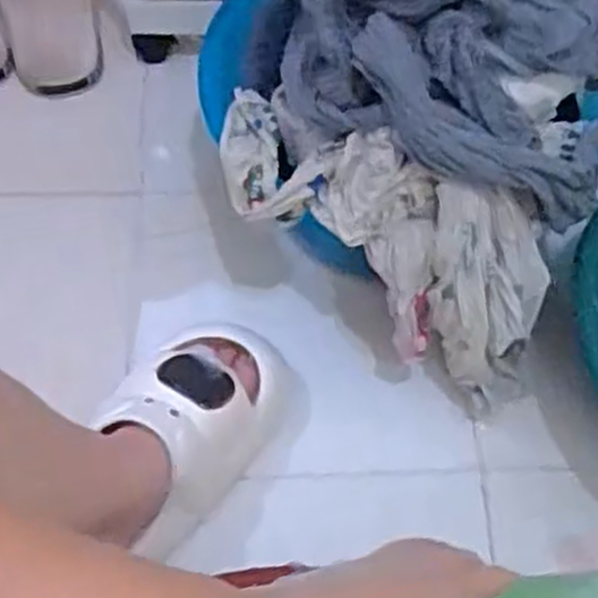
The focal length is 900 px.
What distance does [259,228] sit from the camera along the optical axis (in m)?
0.88

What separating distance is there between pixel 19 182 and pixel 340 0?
1.336 ft

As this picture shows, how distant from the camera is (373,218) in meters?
0.68

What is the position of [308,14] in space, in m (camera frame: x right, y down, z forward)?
(0.009, -0.216, 0.704)

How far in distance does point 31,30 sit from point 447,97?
1.728 ft

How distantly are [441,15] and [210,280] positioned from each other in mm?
346

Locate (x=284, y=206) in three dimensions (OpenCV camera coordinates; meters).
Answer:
(-0.009, -0.070, 0.696)

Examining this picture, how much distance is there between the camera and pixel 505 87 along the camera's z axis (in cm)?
67.9

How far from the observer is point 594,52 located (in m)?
0.71

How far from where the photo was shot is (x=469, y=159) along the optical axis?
2.123ft

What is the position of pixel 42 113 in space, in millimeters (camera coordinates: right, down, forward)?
(-262, -189, 969)

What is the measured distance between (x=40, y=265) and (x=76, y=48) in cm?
23.7

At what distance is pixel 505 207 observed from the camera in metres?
0.67

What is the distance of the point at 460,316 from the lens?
722mm

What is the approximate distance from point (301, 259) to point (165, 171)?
0.565 feet

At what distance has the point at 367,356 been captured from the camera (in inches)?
33.54

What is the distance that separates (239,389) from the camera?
2.353 ft

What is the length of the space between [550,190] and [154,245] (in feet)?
1.30
